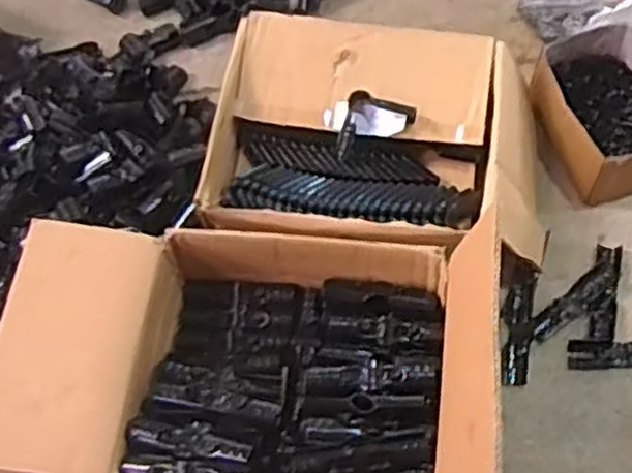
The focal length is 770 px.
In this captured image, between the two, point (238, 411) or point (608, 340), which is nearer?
point (238, 411)

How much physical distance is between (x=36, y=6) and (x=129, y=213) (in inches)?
16.62

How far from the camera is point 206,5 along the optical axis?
116.3cm

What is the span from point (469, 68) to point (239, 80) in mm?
276

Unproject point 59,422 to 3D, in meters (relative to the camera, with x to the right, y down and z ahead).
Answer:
(-0.246, 0.182, 0.748)

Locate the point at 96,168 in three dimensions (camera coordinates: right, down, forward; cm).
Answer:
(-26.7, -7.9, 98.7)

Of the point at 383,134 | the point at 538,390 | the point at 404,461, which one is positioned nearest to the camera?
the point at 404,461

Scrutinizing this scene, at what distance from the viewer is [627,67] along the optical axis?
103.3cm

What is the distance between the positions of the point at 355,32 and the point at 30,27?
484 millimetres

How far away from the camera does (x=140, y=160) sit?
1014mm

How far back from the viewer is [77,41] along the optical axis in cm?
115.1

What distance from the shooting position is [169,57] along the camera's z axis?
1.14 meters

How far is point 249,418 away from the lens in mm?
770

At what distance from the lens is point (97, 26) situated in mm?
1176

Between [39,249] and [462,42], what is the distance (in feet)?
1.76

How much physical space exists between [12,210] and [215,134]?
0.858 feet

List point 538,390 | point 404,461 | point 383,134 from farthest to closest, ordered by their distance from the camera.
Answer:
point 383,134 → point 538,390 → point 404,461

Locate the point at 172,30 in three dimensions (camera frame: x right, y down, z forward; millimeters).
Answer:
(-201, -289, 1160)

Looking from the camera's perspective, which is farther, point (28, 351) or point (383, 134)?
point (383, 134)

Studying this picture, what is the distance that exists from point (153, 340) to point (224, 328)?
8.6 cm

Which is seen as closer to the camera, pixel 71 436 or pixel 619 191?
pixel 71 436

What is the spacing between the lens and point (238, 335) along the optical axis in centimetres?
89.6

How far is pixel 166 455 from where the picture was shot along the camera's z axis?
29.26 inches
